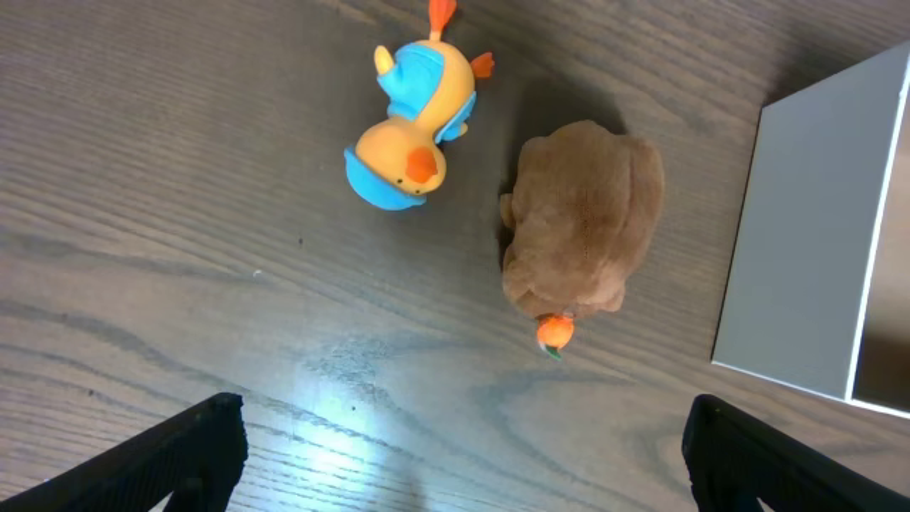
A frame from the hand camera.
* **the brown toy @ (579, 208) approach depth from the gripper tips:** 0.143 m
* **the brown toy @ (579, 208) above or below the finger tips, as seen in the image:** above
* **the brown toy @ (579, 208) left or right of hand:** right
